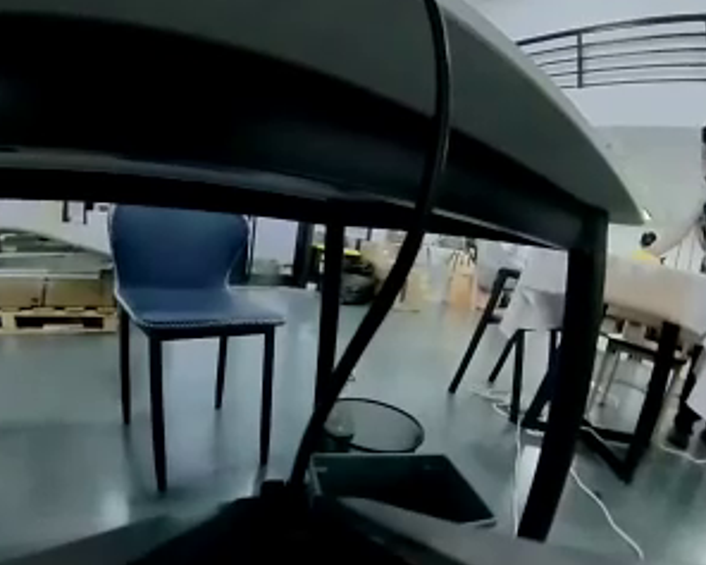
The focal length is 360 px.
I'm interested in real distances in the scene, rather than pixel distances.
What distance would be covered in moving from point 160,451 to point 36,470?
0.366 meters

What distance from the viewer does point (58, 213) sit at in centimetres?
222.4

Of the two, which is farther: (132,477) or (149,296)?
(149,296)

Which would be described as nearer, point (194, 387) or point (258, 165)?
point (258, 165)

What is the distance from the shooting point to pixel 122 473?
28.49 inches

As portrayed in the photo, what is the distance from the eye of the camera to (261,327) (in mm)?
886

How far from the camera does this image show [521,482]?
1.059 meters

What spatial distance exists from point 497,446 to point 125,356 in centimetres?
134.4

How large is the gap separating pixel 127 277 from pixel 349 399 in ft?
2.343

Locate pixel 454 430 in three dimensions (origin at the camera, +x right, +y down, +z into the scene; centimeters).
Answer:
(41.7, 57.5, 137.4)

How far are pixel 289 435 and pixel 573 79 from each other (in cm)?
487.9

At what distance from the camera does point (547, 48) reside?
4.007 meters

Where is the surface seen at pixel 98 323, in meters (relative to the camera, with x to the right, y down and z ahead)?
(-1.378, 0.202, 1.654)

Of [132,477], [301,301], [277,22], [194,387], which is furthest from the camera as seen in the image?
[301,301]

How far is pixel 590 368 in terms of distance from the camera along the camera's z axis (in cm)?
41.2

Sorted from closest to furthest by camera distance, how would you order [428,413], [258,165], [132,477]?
[258,165] → [132,477] → [428,413]

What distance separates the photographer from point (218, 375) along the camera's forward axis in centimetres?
115.0

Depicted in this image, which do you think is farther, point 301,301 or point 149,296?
point 301,301

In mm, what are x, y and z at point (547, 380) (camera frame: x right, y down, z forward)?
(797, 376, 1397)

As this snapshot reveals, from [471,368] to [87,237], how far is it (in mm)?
2362

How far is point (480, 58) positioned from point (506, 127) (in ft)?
0.234

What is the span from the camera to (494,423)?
1.482m

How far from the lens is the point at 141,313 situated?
29.22 inches
